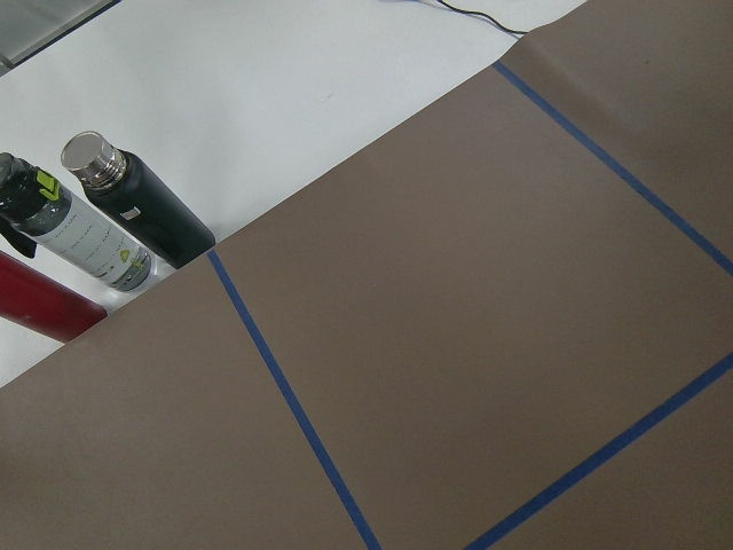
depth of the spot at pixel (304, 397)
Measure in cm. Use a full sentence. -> The depth of the spot at pixel (304, 397) is 51.8 cm.
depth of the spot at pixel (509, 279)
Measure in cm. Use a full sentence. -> The depth of the spot at pixel (509, 279) is 52.3 cm.
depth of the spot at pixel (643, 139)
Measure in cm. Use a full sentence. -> The depth of the spot at pixel (643, 139) is 55.2 cm.
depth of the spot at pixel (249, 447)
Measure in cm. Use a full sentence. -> The depth of the spot at pixel (249, 447) is 51.0 cm.
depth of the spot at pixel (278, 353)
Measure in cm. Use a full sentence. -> The depth of the spot at pixel (278, 353) is 54.2 cm.
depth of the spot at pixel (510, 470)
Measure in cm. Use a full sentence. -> The depth of the spot at pixel (510, 470) is 45.4 cm.
